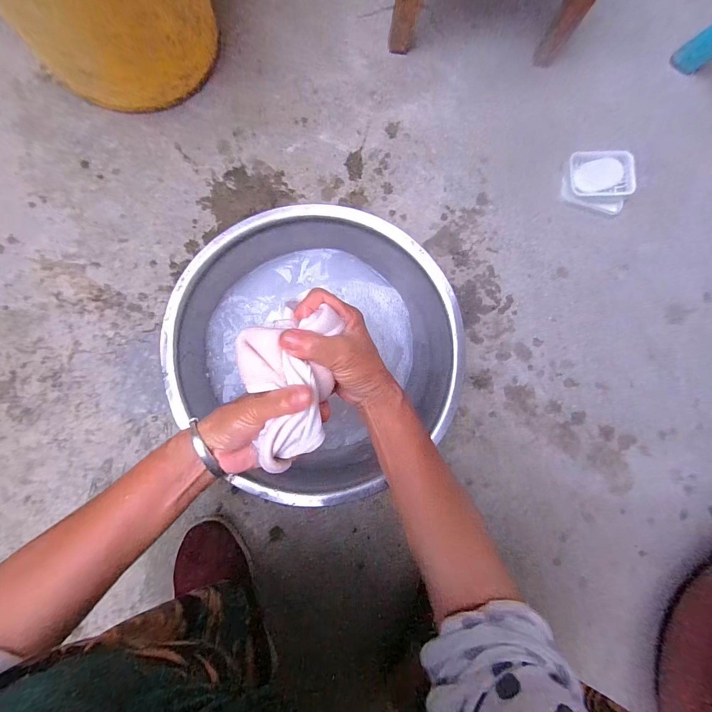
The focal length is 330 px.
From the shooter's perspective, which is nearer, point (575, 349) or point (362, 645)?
point (362, 645)

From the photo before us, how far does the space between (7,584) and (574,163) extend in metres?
0.85

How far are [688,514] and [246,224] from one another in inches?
33.09

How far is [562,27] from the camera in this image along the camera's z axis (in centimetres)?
55.2

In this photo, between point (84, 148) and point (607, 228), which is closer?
point (84, 148)

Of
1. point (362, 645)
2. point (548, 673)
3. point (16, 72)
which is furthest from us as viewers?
point (16, 72)

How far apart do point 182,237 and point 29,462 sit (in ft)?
1.22

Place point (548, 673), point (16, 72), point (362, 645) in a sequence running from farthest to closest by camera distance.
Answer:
1. point (16, 72)
2. point (362, 645)
3. point (548, 673)

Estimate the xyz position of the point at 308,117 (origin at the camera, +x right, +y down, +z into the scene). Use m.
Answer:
(-0.079, -0.402, 0.551)

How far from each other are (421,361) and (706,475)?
21.54 inches

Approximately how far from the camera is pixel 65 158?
0.49 metres

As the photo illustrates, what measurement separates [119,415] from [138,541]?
0.27m

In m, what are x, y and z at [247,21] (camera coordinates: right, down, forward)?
(-0.180, -0.553, 0.542)

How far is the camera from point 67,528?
0.782 ft

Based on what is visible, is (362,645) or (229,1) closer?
(362,645)

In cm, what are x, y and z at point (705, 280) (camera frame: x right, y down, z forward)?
(64.4, -13.9, 60.3)

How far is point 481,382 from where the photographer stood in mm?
535

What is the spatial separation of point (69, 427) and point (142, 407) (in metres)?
0.10

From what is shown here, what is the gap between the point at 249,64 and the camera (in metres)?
0.55

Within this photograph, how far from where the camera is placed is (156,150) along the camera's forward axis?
0.51m

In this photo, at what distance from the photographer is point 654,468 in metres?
0.56

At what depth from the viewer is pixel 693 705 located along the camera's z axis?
42.1cm

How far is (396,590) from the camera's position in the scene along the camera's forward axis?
45.0 cm
